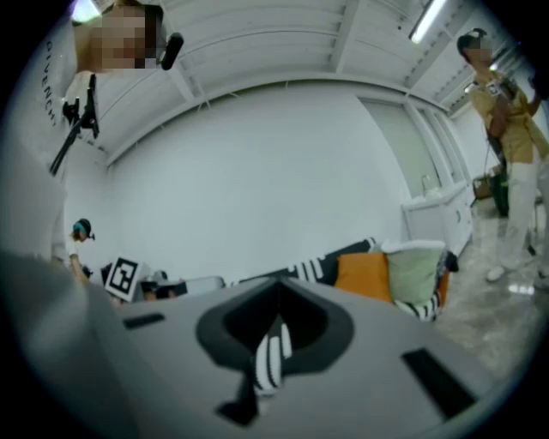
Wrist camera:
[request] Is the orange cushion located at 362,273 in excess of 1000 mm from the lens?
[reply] No
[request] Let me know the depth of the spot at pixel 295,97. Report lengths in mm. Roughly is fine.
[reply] 1225 mm
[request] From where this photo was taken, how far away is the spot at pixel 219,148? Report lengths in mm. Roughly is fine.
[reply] 1159 mm
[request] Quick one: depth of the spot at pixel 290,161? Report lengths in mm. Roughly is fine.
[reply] 1110 mm
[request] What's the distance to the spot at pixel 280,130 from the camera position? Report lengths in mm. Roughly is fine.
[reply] 1159 mm
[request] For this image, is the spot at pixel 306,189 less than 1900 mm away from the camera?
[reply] Yes
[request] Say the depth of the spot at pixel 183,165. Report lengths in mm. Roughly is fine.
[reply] 1158 mm
